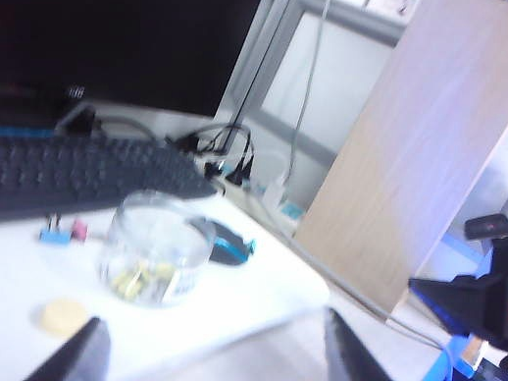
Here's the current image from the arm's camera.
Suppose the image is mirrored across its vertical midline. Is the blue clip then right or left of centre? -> Right.
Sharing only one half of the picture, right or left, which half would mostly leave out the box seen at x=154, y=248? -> Right.
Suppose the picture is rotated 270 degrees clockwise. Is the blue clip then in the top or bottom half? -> Bottom.
